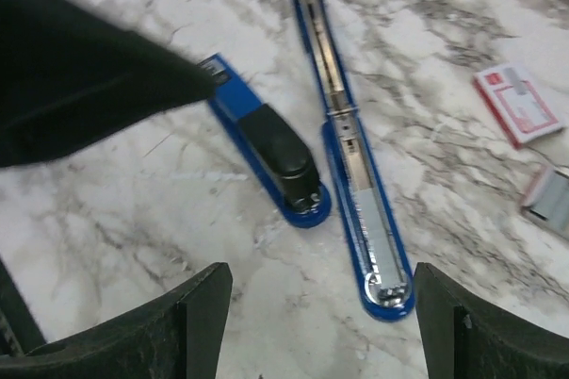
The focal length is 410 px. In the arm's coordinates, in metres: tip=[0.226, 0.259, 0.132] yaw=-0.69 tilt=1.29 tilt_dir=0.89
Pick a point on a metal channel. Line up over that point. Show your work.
Metal channel: at (387, 289)
Where the gripper would land: (339, 326)
Offset right in the picture: about 0.030 m
Offset up in the picture: about 0.019 m
Picture right, in the arm's axes = (cos(yaw), sin(yaw)) = (cos(-0.69), sin(-0.69)) = (0.771, -0.637)
Picture up, in the arm's axes = (-sin(yaw), cos(yaw)) = (0.637, 0.771)
Move = offset right * picture right + offset up * picture up = 0.030 * (0.771, -0.637) + 0.019 * (0.637, 0.771) = (0.035, -0.004) m
Goal = tip + move = (0.226, 0.259) + (0.035, -0.004) = (0.261, 0.255) m
Length of the move = sqrt(0.035^2 + (-0.004)^2) = 0.035 m
Lined up already (within 0.02 m)? 0.035 >= 0.02, so no
